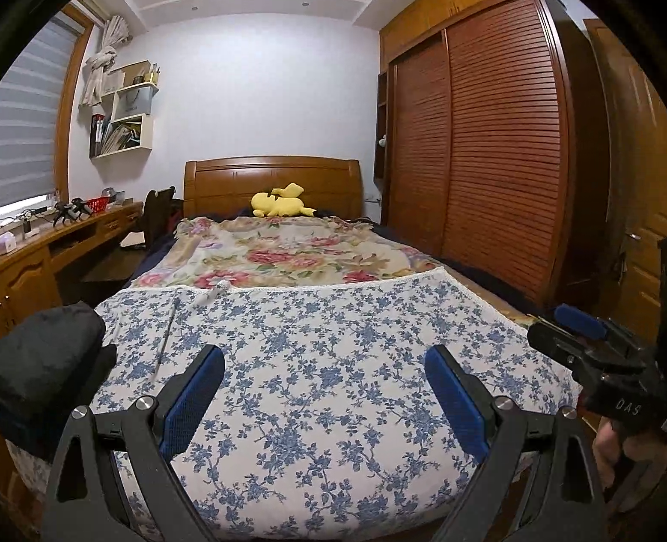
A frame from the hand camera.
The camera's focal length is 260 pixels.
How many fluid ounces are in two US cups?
There are 16 US fluid ounces in two US cups.
From the camera, how far is the spot at (185, 183)?
1.70 metres
Distance of the spot at (455, 88) from the lens?
0.97 metres
Estimate the real-world distance between the yellow plush toy at (279, 203) and the blue-flowered cover at (330, 375).
1.49 metres
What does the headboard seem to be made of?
The headboard seems to be made of wood.
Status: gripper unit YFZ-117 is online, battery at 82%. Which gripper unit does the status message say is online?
The gripper unit that is online is YFZ-117.
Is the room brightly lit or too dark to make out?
The room is brightly lit and easy to make out.
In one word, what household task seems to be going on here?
Bedmaking
Which is nearer in depth, the yellow plush toy at (279, 203) or the spot at (168, 337)?
The spot at (168, 337)
